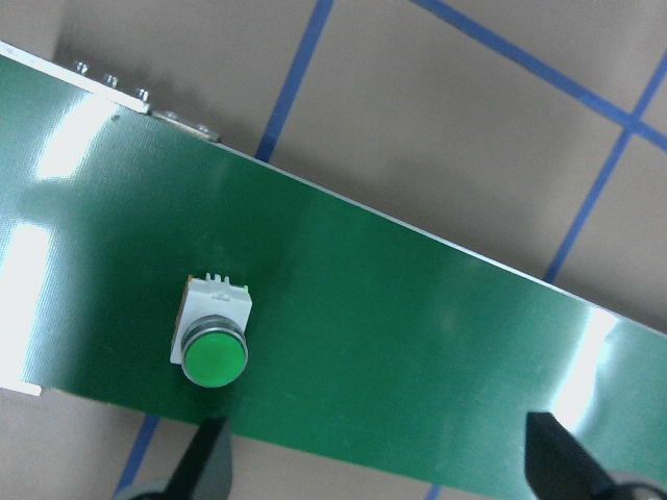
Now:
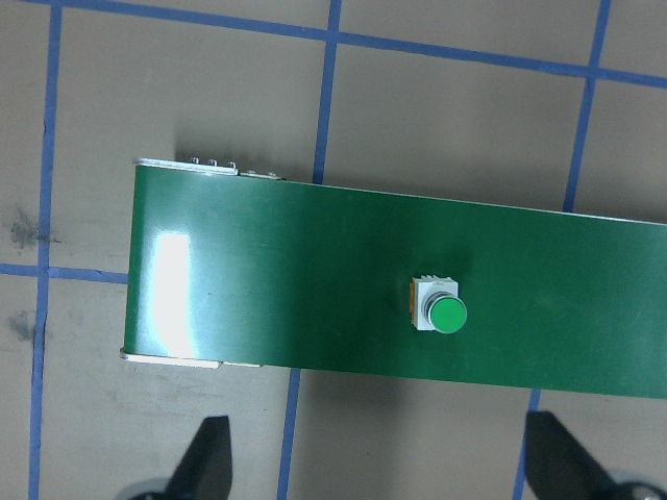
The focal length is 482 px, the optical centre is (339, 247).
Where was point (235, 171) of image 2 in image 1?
[144, 106]
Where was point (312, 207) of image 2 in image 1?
[250, 198]
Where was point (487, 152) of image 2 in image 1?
[488, 181]
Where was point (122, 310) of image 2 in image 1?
out of view
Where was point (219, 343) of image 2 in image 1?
[51, 361]
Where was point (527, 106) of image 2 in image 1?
[551, 140]
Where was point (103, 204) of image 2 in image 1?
out of view
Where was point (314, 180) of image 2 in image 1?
[259, 150]
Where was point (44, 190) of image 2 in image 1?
out of view
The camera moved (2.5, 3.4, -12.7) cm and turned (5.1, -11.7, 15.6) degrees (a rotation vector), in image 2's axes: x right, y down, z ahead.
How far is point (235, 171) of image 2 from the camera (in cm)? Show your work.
Same point in image 1: (144, 106)
Lens distortion: small
Corrected for the turn = (144, 106) rotated by (-5.1, 11.7, -15.6) degrees = (230, 198)
Disparity in y = 198 - 171 = 27 px
Pixels from centre = 198 - 247 = -49 px
Depth = (focal length * move down - pixels from centre * move ahead) / disparity = (482 * 3.4 - (-49) * (-12.7)) / 27 = (1638.8 - 622.3) / 27 = 1016.5 / 27 = 37.6 cm
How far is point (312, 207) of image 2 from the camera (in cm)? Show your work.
Same point in image 1: (250, 198)
Lens distortion: small
Corrected for the turn = (250, 198) rotated by (-5.1, 11.7, -15.6) degrees = (345, 253)
Disparity in y = 253 - 207 = 46 px
Pixels from centre = 253 - 247 = 6 px
Depth = (focal length * move down - pixels from centre * move ahead) / disparity = (482 * 3.4 - 6 * (-12.7)) / 46 = (1638.8 - (-76.2)) / 46 = 1715 / 46 = 37.3 cm
